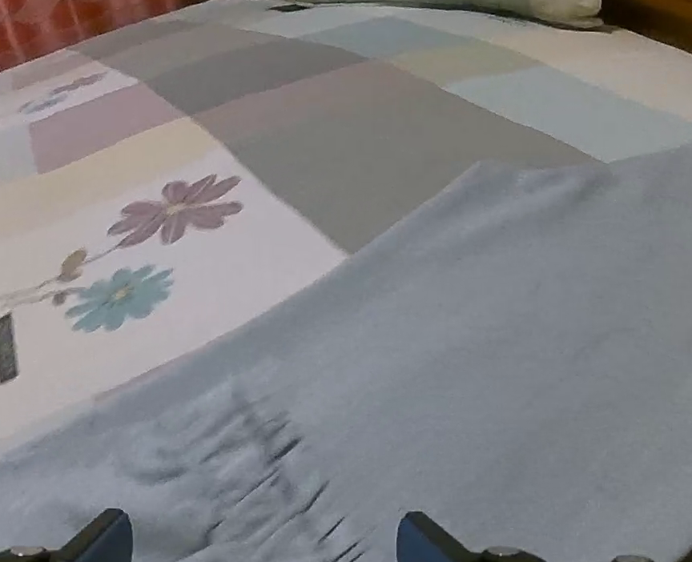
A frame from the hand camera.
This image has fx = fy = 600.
Operator: i need the depth for the bedsheet at 271,82
A) 26.7 inches
B) 14.0 inches
Robot: A
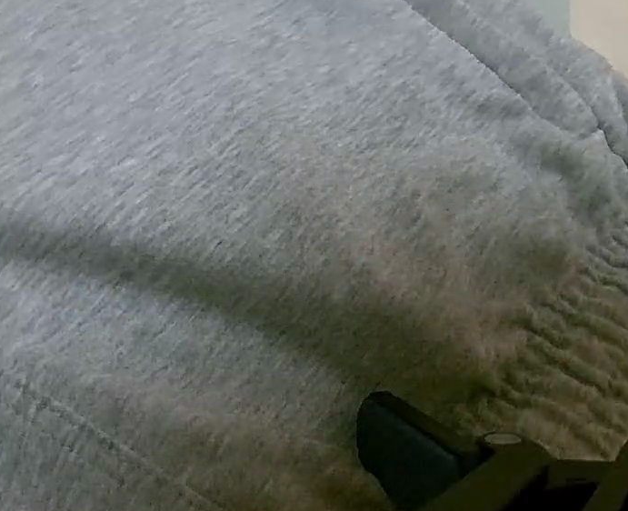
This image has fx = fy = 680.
Operator: i need the depth for pixel 62,303
A) 11.4 inches
B) 4.6 inches
C) 7.3 inches
Robot: B
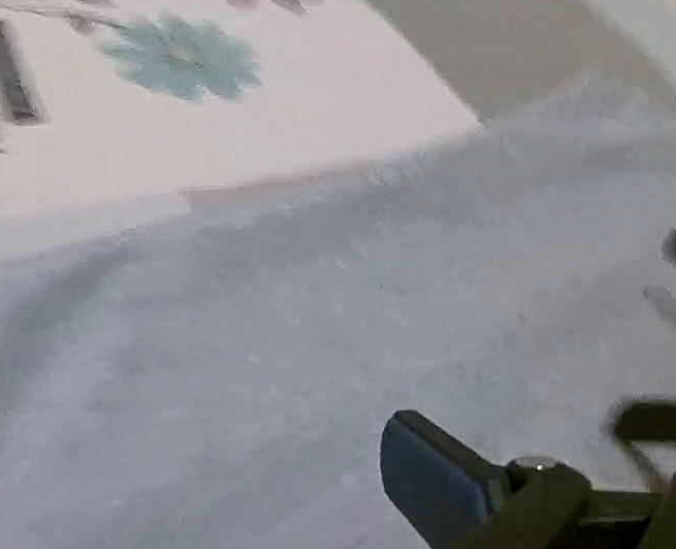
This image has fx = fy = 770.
Operator: i need the depth for the pale blue garment at 170,327
A) 17.7 inches
B) 35.8 inches
C) 4.3 inches
D) 8.8 inches
Robot: D
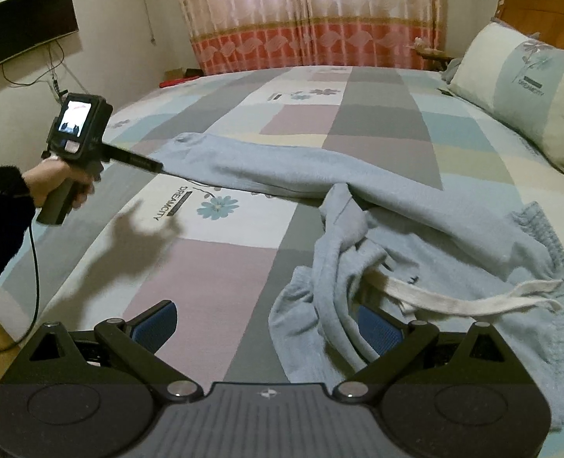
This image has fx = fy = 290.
Operator: i need the depth for pixel 80,142
A) 16.1 inches
B) 11.3 inches
Robot: B
